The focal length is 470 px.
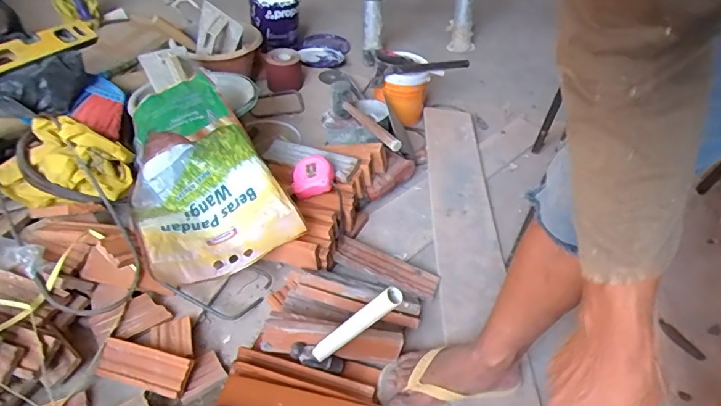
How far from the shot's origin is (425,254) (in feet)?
3.316

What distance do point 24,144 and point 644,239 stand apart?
3.553 ft

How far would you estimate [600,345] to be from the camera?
0.382 m

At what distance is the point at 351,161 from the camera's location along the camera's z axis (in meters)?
1.036

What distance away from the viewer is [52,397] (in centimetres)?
74.0

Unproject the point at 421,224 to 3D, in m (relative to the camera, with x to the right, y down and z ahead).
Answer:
(0.139, 0.050, 1.072)

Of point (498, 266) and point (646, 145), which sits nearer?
point (646, 145)

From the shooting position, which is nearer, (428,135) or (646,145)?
(646,145)

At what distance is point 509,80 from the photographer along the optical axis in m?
1.672

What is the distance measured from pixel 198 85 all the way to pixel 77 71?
32.0 centimetres

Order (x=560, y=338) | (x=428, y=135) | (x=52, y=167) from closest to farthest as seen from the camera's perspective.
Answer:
(x=560, y=338)
(x=52, y=167)
(x=428, y=135)

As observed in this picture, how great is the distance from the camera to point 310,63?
1.614 metres

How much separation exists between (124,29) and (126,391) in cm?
121.9

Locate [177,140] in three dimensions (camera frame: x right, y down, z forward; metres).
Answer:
(-0.363, -0.123, 0.934)

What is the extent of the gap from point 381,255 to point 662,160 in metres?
0.689

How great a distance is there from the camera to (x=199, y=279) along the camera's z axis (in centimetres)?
83.2

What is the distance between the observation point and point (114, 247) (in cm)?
81.9

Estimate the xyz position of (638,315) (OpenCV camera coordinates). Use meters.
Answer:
(0.214, 0.087, 0.364)

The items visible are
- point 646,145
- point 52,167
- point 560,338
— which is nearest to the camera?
point 646,145

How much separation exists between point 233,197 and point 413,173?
18.42 inches

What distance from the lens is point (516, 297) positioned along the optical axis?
0.685 m

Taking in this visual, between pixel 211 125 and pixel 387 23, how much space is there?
3.531 feet

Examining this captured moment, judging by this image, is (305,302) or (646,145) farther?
(305,302)
